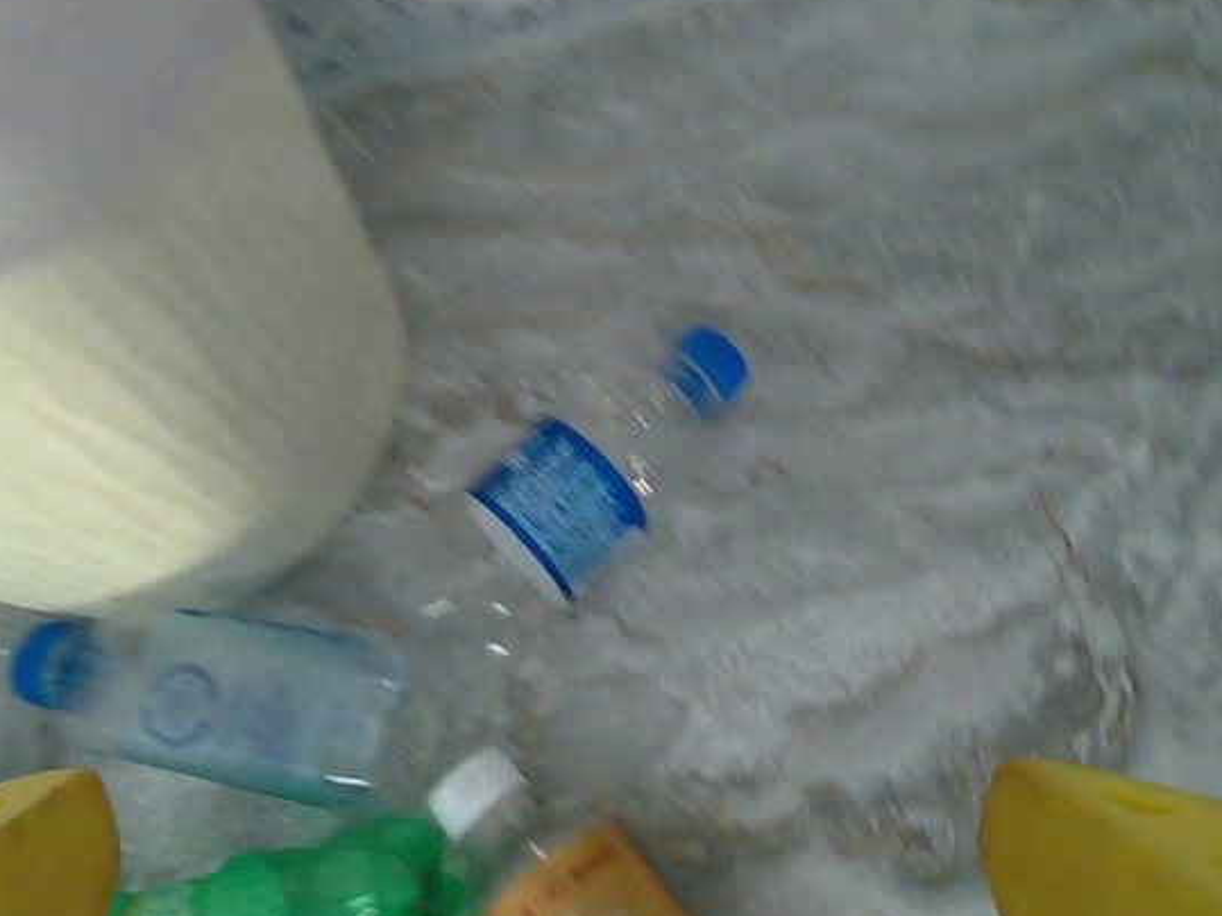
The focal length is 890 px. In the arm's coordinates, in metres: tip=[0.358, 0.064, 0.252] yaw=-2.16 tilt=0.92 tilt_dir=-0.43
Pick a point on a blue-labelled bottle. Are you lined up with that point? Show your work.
Blue-labelled bottle: at (572, 495)
Where the gripper would land, going straight down: (691, 877)
Error right in the picture ≈ -0.026 m
Error up in the picture ≈ 0.118 m
Picture right, in the arm's axes = (cos(yaw), sin(yaw)) = (cos(-2.16), sin(-2.16)) = (-0.556, -0.831)
Picture up, in the arm's axes = (-sin(yaw), cos(yaw)) = (0.831, -0.556)
Move = error right × picture right + error up × picture up = -0.026 × (-0.556, -0.831) + 0.118 × (0.831, -0.556) = (0.113, -0.044) m
New position = tip + move = (0.358, 0.064) + (0.113, -0.044) = (0.471, 0.020) m
Length of the move = √(0.113² + (-0.044)²) = 0.121 m
Lined up (within 0.02 m)? 0.121 ≥ 0.02, so no
